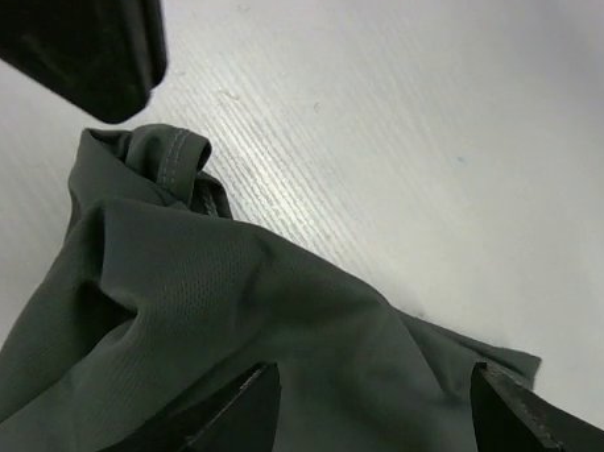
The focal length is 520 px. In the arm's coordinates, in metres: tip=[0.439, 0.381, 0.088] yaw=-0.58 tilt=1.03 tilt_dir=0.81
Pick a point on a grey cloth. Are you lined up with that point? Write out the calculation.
Grey cloth: at (164, 297)
Where the gripper would land if lowered straight down: (346, 375)
Gap right in the image: about -0.057 m
Gap up in the image: about 0.021 m
Image right, in the arm's axes = (cos(yaw), sin(yaw)) = (cos(-0.58), sin(-0.58)) = (0.836, -0.548)
Image up, in the arm's axes = (-sin(yaw), cos(yaw)) = (0.548, 0.836)
Move = gap right * image right + gap up * image up = -0.057 * (0.836, -0.548) + 0.021 * (0.548, 0.836) = (-0.036, 0.049) m
Goal = tip + move = (0.439, 0.381) + (-0.036, 0.049) = (0.403, 0.430) m
Distance to move = sqrt((-0.036)^2 + 0.049^2) = 0.061 m
Lined up (within 0.02 m)? 0.061 >= 0.02, so no
